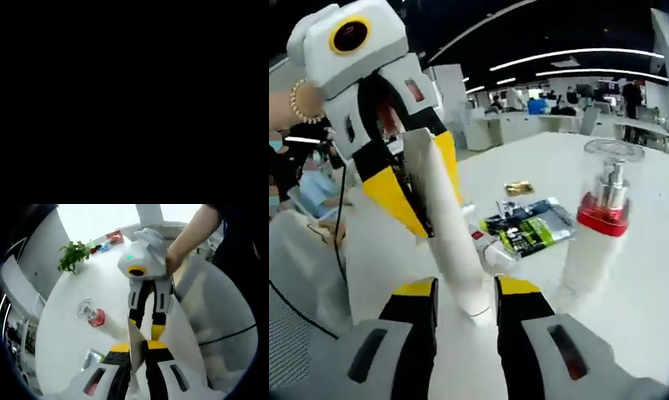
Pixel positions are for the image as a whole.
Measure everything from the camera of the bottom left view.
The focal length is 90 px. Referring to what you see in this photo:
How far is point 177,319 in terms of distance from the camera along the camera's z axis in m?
0.25

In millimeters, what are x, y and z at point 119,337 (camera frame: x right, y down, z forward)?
(-42, 117, 268)

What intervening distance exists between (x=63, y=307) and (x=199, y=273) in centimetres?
75.0

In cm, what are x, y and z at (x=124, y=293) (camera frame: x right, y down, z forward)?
(-3.5, -3.7, 37.9)

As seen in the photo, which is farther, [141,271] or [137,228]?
[137,228]

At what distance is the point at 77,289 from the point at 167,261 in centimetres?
60.1

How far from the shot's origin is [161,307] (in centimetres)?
14.9

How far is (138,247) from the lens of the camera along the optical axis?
0.10 m

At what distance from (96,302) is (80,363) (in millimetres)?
286

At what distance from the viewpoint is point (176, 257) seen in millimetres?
148

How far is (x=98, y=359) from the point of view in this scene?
22.9cm

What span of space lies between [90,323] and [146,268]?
148 millimetres

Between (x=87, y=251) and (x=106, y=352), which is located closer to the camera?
(x=106, y=352)

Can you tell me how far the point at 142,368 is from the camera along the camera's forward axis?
0.19 m

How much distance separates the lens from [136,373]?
0.19 meters

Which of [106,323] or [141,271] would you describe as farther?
[106,323]

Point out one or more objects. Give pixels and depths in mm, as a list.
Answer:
- potted plant (73, 255): 560 mm

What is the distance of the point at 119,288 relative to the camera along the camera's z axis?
1.333 feet
